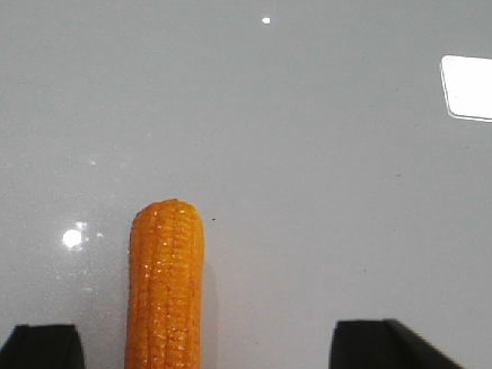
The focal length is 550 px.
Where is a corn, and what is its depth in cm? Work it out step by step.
Location: (166, 238)
Edges: (127, 322), (198, 324)
Apparent size = √((198 − 127)² + (324 − 322)²) = 71 px
Physical size ≈ 3.7 cm
Depth = focal length × physical size / apparent size = 550 × 3.7 / 71 = 28.7 cm
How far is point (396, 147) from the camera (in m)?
0.405
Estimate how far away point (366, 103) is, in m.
0.429
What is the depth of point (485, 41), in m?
0.472
